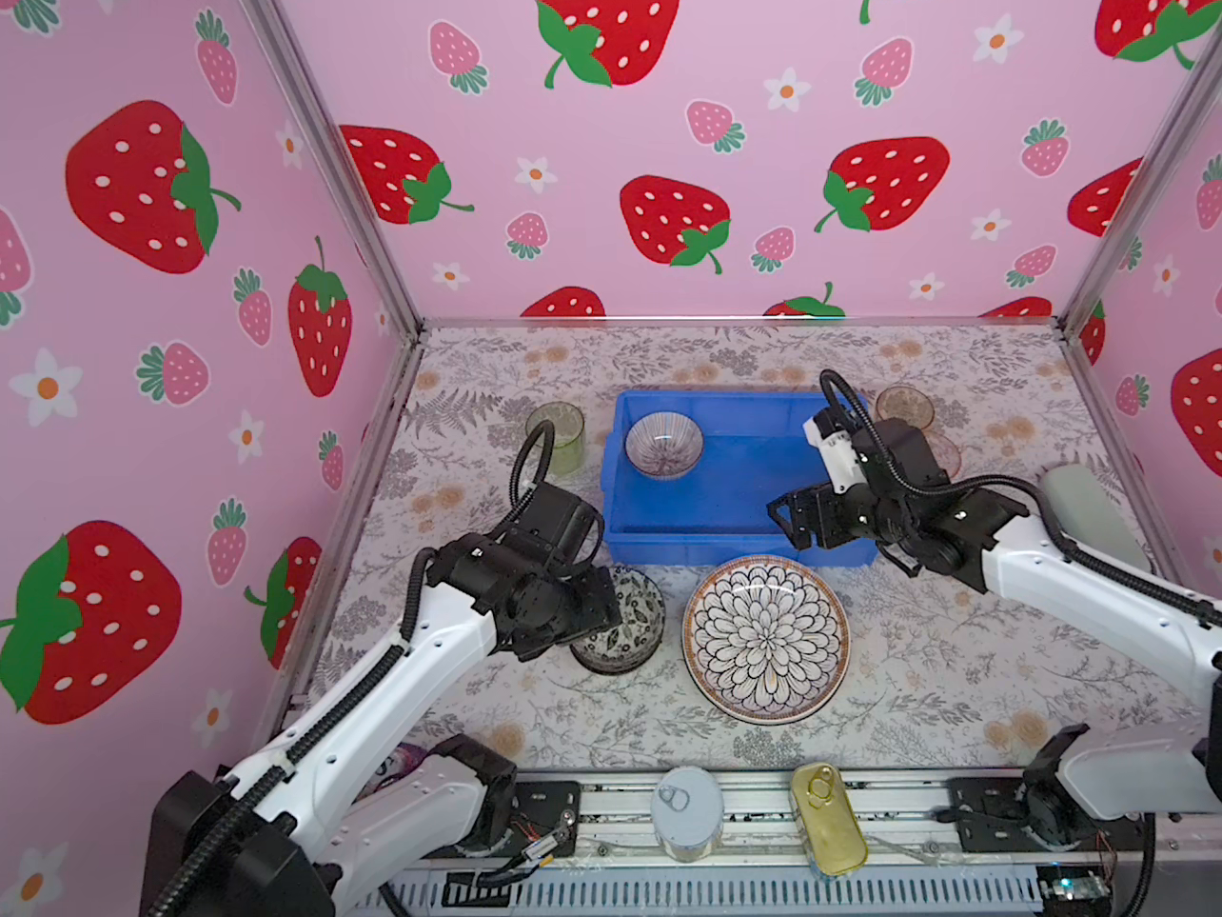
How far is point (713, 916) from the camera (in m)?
0.711
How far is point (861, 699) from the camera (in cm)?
83.6
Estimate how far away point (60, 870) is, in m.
0.592
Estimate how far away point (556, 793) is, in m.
0.766
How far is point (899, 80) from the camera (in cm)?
95.1
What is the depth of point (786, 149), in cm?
102.3
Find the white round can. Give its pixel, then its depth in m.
(687, 800), 0.717 m
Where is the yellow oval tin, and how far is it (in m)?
(835, 827), 0.711 m
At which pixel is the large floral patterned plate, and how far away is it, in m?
(766, 640), 0.866 m
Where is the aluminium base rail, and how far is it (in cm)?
(553, 847), 72.9 cm
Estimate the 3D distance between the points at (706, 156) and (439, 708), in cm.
82.1
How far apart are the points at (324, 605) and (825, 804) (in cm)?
70.2
